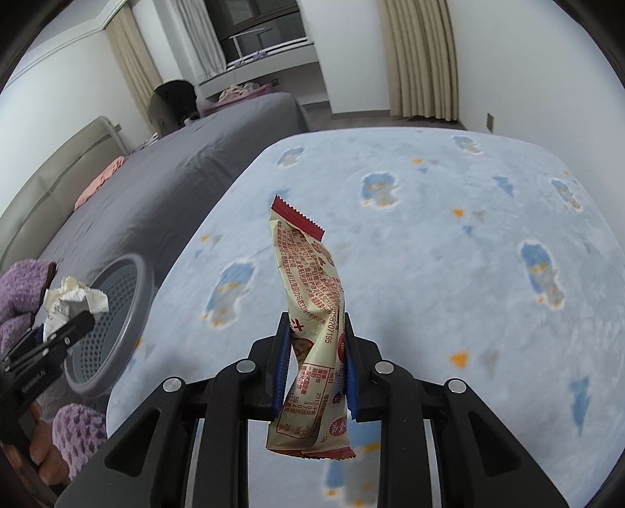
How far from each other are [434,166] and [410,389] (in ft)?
1.15

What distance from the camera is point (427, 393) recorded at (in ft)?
0.22

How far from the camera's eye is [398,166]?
1.080 ft

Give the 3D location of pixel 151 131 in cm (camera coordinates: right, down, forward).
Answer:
(-201.6, -167.4, 212.2)

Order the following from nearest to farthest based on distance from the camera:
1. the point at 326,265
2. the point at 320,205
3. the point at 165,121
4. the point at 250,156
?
the point at 326,265 → the point at 320,205 → the point at 250,156 → the point at 165,121

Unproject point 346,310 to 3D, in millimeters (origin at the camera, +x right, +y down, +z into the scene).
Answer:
(28, 38, 205)

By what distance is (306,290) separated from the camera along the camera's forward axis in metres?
0.10

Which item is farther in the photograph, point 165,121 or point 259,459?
point 165,121

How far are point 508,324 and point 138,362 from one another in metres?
0.39

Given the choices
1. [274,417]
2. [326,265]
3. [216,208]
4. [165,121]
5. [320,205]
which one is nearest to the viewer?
[274,417]

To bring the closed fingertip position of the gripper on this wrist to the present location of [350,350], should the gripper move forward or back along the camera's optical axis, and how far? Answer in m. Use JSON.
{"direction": "back", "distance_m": 0.040}

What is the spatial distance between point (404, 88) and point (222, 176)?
151.6 centimetres

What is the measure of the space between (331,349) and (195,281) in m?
0.24

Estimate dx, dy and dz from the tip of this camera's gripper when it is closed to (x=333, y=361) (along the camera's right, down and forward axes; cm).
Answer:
(0.7, 0.1, -3.8)

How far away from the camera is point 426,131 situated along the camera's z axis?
0.40 metres

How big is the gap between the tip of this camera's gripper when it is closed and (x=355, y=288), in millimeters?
96

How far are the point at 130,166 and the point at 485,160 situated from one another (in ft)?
5.67

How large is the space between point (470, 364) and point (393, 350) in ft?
0.21

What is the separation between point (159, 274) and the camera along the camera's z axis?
52.6cm

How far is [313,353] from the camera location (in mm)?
92

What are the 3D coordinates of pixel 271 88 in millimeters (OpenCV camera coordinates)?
(-450, -1903, 2022)

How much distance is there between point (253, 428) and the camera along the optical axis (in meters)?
0.15

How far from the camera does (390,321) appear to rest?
188 mm

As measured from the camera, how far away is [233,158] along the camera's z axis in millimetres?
728

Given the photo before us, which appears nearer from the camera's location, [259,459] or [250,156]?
[259,459]

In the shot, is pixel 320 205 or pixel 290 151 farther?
pixel 290 151

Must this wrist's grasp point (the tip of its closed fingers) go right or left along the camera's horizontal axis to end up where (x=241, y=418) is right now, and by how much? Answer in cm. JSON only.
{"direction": "left", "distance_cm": 2.2}
